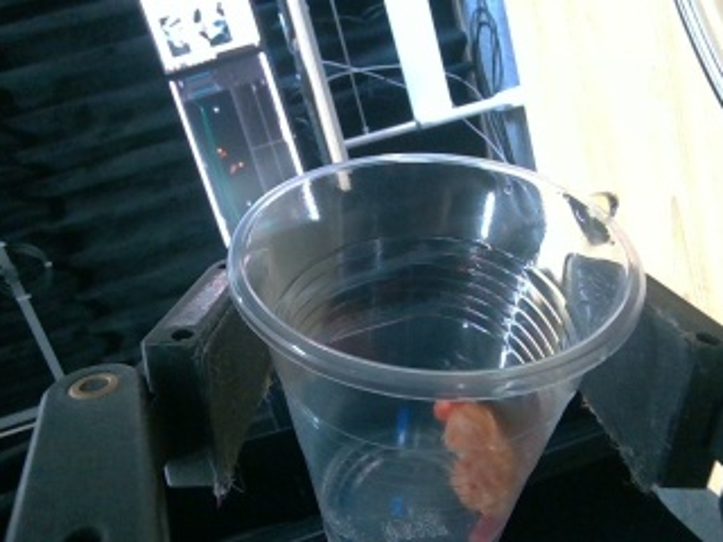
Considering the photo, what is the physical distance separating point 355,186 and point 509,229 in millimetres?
36

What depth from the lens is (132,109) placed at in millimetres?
1902

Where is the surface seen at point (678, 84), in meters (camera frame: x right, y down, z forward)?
(0.192, -0.113, 0.288)

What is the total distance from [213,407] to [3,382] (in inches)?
105.21

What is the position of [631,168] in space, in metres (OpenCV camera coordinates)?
(0.199, -0.076, 0.354)

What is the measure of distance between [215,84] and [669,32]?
1802 millimetres

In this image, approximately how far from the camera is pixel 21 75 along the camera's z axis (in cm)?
186.5

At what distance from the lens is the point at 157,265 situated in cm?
206.5

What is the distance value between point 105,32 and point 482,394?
7.249 ft

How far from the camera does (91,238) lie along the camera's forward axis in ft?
6.659

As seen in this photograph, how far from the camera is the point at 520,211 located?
10.4cm

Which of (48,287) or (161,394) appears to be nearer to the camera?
(161,394)

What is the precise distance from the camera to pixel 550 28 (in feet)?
1.323

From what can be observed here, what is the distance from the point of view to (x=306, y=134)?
6.184 ft

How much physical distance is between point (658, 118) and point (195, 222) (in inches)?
75.32

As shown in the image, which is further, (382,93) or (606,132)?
(382,93)

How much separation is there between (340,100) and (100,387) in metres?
2.038

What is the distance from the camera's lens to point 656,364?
0.077m

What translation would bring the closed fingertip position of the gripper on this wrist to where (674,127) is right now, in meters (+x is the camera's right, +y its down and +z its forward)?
(0.183, -0.097, 0.188)

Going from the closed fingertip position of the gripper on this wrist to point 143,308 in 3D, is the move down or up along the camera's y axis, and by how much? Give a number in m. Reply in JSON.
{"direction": "down", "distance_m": 0.154}

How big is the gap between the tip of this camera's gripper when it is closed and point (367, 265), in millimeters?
18

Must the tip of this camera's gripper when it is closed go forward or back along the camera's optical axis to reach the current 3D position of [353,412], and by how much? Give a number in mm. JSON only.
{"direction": "back", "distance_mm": 41}

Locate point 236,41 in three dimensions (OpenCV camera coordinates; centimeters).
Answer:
(-45.9, -84.2, 179.7)

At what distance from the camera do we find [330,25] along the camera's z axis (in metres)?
1.950

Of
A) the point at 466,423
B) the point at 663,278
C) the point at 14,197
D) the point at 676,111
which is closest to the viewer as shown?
the point at 466,423

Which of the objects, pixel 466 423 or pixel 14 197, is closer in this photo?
pixel 466 423

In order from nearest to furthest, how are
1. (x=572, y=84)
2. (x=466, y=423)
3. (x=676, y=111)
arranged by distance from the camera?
(x=466, y=423) < (x=676, y=111) < (x=572, y=84)
